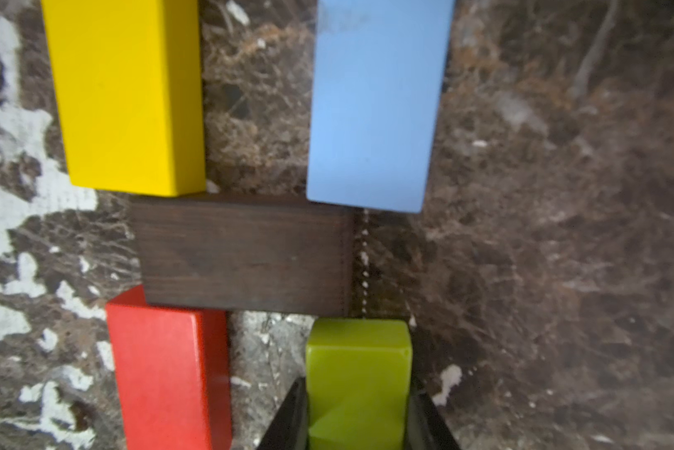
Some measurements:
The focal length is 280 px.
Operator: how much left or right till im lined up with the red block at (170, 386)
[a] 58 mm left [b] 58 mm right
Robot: a
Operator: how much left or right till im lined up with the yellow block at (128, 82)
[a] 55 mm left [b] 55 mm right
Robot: a
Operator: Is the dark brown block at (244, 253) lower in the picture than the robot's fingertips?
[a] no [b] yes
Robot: a
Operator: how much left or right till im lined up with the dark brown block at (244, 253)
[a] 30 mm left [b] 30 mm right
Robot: a
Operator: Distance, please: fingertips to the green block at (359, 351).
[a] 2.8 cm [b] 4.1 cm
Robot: a
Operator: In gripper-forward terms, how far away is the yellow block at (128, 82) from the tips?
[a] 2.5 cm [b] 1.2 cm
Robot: b
